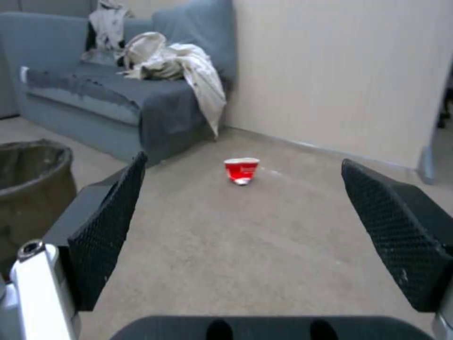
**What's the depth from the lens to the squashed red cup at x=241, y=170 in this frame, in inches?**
I'd estimate 40.9in.

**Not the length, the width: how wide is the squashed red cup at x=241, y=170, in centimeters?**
Maybe 12.8cm.

